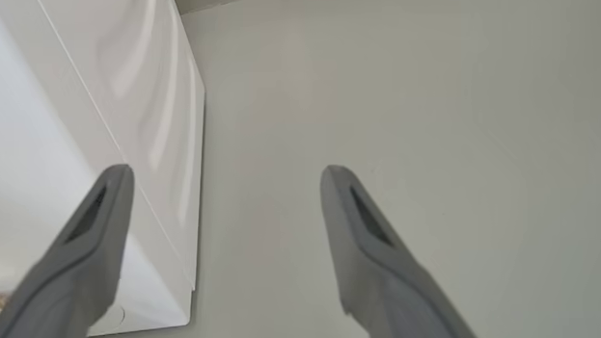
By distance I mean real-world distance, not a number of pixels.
Measured point to point, the spot at pixel (550, 329) and the spot at pixel (223, 245) are 31.3 cm apart.
The camera depth at the spot at pixel (485, 216) is 54.1 cm.
From where the picture was taken, the spot at pixel (496, 233) is about 52.6 cm away.
Comparing the spot at pixel (550, 329) with the spot at pixel (450, 66), the object at greater depth is the spot at pixel (450, 66).
The spot at pixel (496, 54) has a depth from the camera of 70.5 cm.
Measured from the camera, the spot at pixel (223, 245) is 56.1 cm away.
